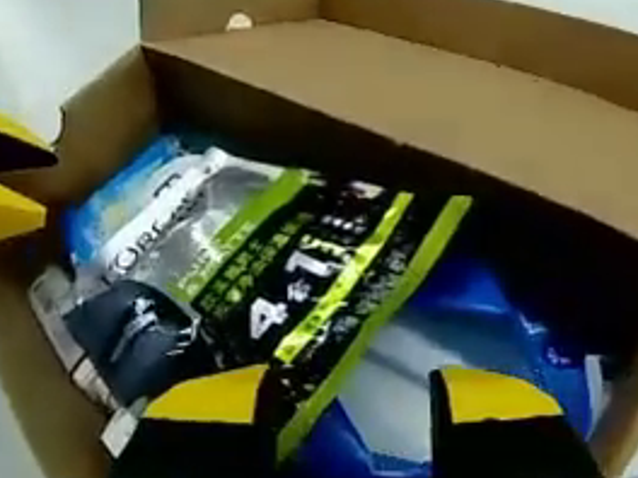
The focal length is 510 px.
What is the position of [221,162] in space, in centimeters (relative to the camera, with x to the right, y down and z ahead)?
(-4.8, -3.6, 24.3)

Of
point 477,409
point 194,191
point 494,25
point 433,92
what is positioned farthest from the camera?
point 494,25

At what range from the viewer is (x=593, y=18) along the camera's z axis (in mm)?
304

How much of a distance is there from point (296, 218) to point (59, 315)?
0.144 metres

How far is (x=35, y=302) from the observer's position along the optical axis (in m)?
0.249

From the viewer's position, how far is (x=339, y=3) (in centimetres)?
34.1

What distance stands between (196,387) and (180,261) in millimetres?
105

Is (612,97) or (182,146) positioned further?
(182,146)

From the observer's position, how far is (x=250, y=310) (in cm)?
16.7

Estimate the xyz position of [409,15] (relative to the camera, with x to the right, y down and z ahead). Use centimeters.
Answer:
(5.9, -14.5, 30.5)

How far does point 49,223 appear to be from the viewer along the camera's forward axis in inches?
10.67

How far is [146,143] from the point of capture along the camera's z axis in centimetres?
29.8

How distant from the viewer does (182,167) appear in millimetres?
265

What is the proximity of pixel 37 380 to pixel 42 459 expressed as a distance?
0.059m

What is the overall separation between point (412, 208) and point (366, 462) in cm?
8.2

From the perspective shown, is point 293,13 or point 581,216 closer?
point 581,216

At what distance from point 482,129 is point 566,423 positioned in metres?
0.124

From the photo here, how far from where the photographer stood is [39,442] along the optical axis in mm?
136

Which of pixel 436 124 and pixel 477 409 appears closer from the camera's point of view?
pixel 477 409

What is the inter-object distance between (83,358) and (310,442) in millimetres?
129

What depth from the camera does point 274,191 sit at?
0.678ft

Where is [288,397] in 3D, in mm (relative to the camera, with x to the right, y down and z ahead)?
(-9, 44, 137)

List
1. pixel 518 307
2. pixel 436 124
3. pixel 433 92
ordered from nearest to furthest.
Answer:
1. pixel 518 307
2. pixel 436 124
3. pixel 433 92
